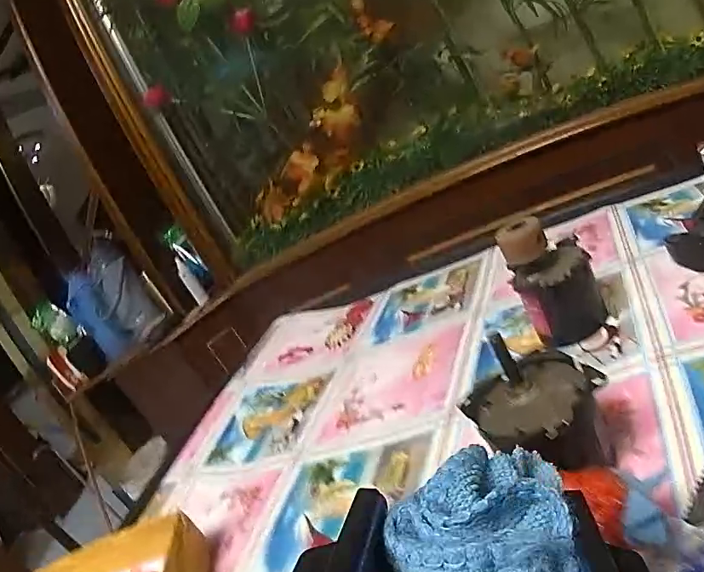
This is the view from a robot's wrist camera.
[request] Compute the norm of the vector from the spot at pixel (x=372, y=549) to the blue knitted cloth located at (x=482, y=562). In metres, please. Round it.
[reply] 0.02 metres.
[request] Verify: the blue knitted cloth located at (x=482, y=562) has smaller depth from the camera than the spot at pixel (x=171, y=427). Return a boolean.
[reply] True
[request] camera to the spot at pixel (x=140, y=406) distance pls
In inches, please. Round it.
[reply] 71 inches.
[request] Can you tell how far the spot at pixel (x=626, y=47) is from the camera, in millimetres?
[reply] 1068 millimetres.
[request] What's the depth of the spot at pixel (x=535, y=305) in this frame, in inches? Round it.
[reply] 14 inches.
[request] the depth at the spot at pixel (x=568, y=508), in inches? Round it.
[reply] 4 inches.
